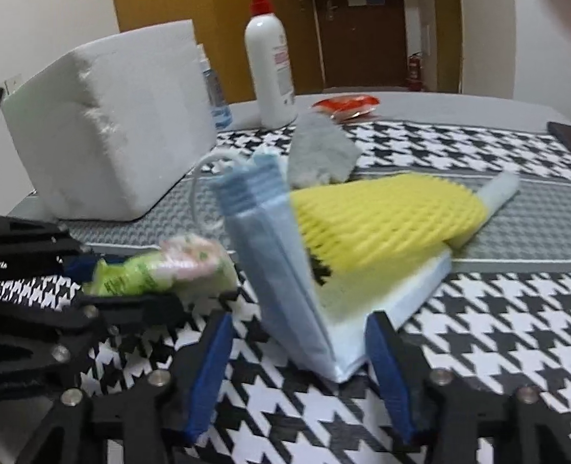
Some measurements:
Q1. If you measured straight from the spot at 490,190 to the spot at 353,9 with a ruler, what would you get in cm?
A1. 373.6

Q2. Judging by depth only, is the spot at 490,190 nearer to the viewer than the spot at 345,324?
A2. No

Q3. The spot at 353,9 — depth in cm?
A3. 287.0

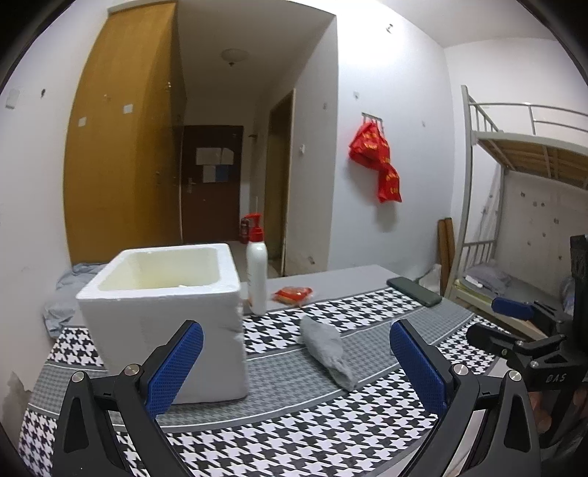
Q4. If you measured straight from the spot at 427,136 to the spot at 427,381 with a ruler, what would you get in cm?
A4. 229.2

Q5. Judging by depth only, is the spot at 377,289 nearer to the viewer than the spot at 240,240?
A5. Yes

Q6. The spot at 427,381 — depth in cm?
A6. 6.6

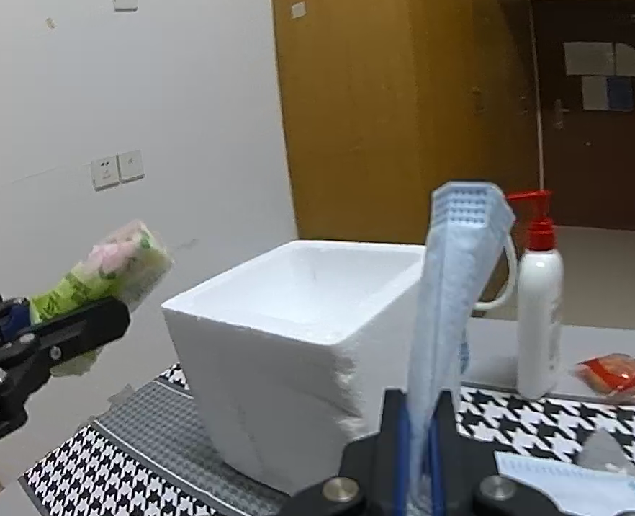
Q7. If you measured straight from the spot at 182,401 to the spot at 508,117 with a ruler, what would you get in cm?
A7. 255.1

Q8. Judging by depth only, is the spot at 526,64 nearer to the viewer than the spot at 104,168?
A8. No

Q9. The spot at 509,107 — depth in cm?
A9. 244.5

